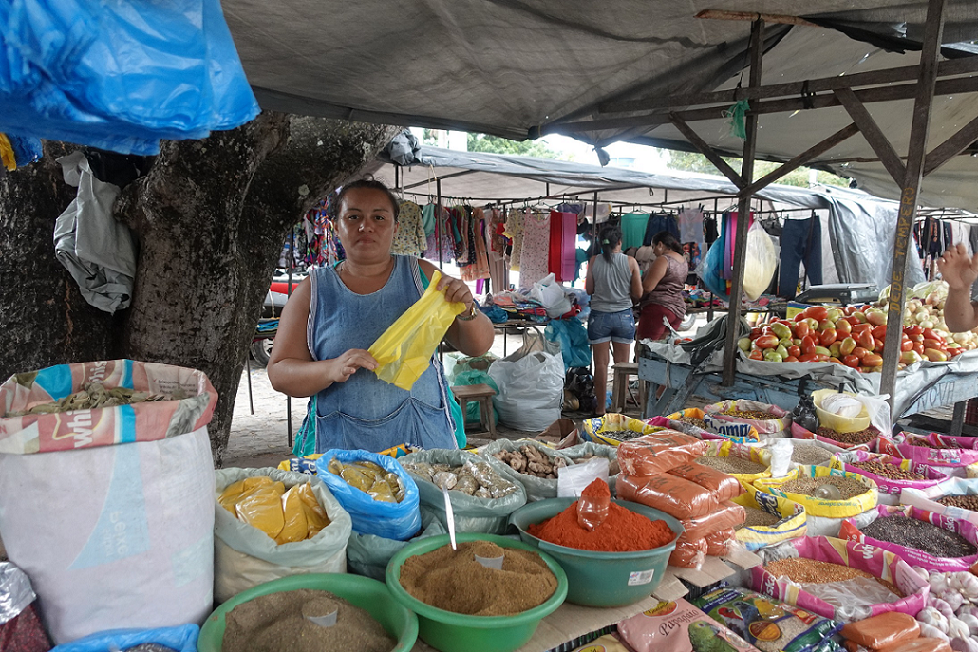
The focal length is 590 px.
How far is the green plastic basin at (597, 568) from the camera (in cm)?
128.6
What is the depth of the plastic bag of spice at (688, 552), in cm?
149.1
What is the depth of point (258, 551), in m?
1.153
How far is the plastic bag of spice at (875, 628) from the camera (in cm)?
159.1
